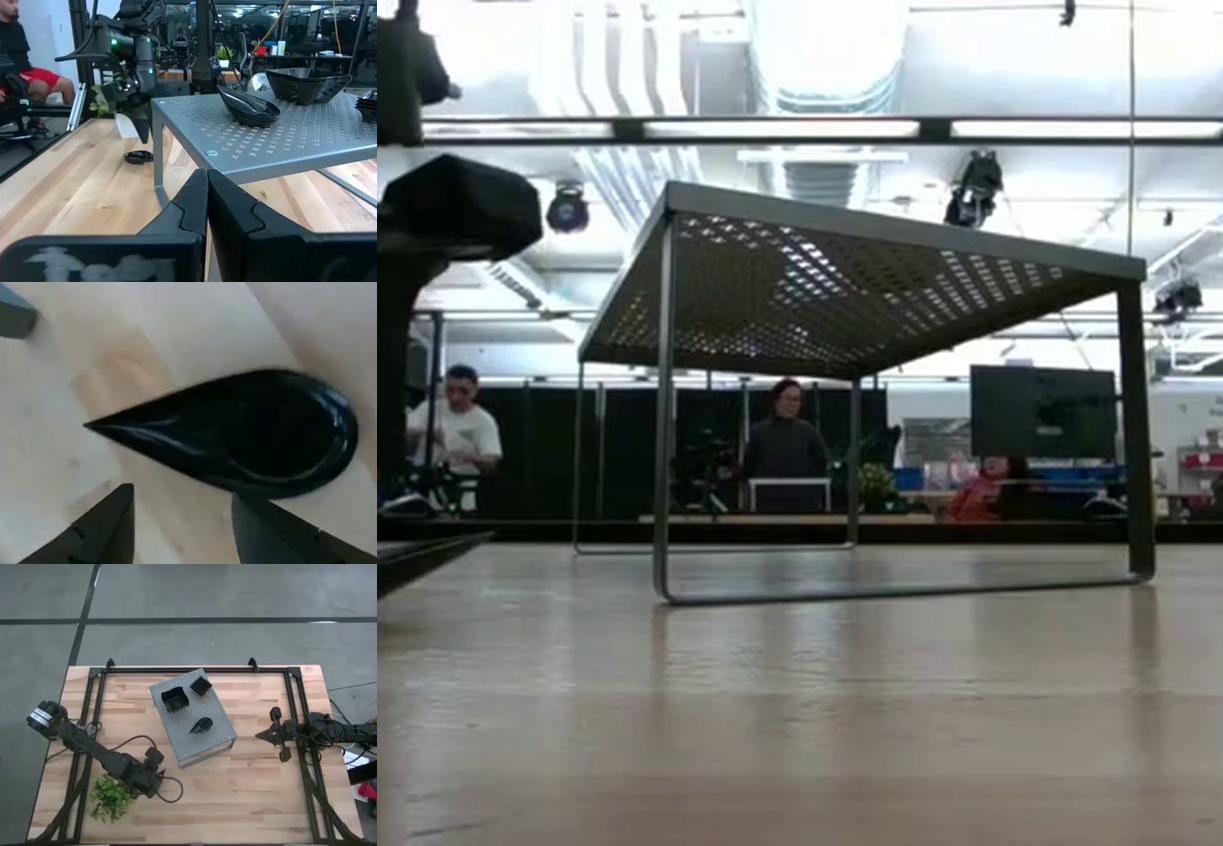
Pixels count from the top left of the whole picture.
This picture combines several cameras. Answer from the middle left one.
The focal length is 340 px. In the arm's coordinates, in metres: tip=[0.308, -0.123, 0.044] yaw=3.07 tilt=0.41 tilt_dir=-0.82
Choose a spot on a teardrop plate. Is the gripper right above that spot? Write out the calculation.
Teardrop plate: at (243, 434)
Going straight down, the gripper lands at: (205, 483)
Offset right in the image ≈ 0.016 m
Offset up in the image ≈ 0.021 m
Image right, in the arm's axes = (cos(yaw), sin(yaw)) = (cos(3.07), sin(3.07)) = (-0.997, 0.072)
Image up, in the arm's axes = (-sin(yaw), cos(yaw)) = (-0.072, -0.997)
Move = offset right × image right + offset up × image up = 0.016 × (-0.997, 0.072) + 0.021 × (-0.072, -0.997) = (-0.017, -0.020) m
New position = tip + move = (0.308, -0.123) + (-0.017, -0.020) = (0.291, -0.143) m
Distance to move = √((-0.017)² + (-0.020)²) = 0.026 m
Lined up (within 0.02 m)? 0.026 ≥ 0.02, so no
